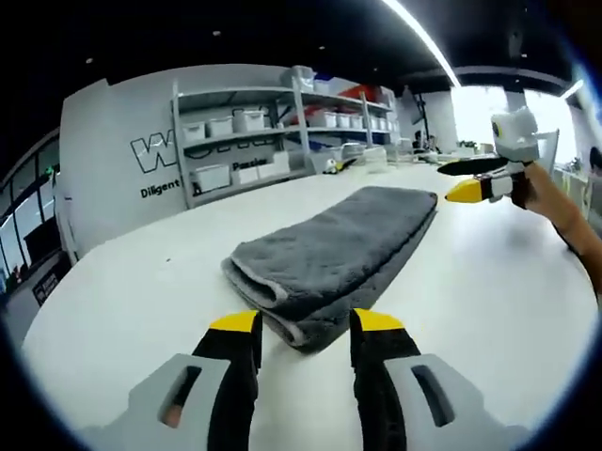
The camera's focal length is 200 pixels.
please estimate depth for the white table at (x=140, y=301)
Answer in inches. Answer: Roughly 7 in
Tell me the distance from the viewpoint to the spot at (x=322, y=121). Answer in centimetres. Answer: Roughly 274 cm
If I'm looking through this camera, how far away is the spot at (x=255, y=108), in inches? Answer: Roughly 100 in
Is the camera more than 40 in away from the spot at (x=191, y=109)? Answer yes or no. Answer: Yes
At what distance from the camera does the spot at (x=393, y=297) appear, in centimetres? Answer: Roughly 15 cm
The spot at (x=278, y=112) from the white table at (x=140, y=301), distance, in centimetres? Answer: Roughly 317 cm
